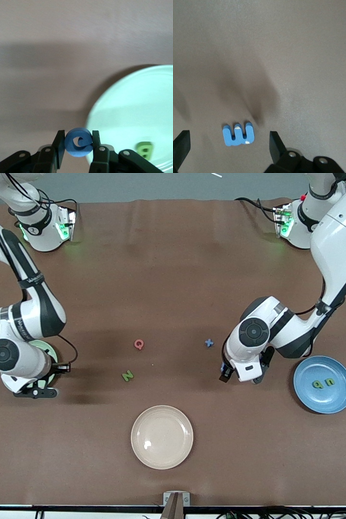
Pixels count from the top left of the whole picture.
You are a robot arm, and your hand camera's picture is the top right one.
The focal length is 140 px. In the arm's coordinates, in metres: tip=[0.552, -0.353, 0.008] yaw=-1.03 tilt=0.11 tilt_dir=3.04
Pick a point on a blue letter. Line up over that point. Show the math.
Blue letter: pixel (238, 135)
Spot straight below the gripper: (230, 135)
Gap right in the picture: about 0.009 m
Gap up in the picture: about 0.000 m
Picture right, in the arm's axes = (cos(yaw), sin(yaw)) = (cos(-1.03), sin(-1.03)) = (0.515, -0.857)
Picture up, in the arm's axes = (-sin(yaw), cos(yaw)) = (0.857, 0.515)
Move = gap right * picture right + gap up * picture up = 0.009 * (0.515, -0.857) + 0.000 * (0.857, 0.515) = (0.005, -0.008) m
New position = tip + move = (0.552, -0.353) + (0.005, -0.008) = (0.557, -0.361) m
Length of the move = sqrt(0.005^2 + (-0.008)^2) = 0.009 m
Already lined up (within 0.02 m)? 0.009 < 0.02, so yes
